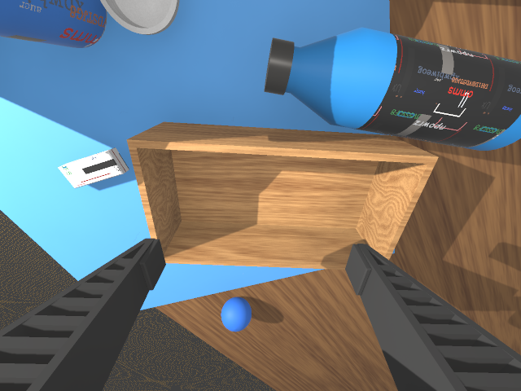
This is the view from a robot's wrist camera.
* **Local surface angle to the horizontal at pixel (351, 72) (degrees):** 26
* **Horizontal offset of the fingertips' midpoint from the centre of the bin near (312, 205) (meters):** 0.02
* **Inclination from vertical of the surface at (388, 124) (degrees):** 46
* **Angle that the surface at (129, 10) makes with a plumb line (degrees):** 90
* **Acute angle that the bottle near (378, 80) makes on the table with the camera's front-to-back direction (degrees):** 80
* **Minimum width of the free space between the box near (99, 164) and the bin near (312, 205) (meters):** 0.04
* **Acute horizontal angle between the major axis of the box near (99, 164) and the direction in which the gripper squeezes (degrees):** 18
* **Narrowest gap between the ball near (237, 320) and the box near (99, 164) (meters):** 0.20
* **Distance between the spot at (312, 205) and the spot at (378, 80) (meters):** 0.12
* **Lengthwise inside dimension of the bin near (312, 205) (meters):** 0.19
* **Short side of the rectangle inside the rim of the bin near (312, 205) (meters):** 0.09
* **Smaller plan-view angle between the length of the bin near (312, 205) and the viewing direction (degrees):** 86
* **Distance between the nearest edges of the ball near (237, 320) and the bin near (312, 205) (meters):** 0.11
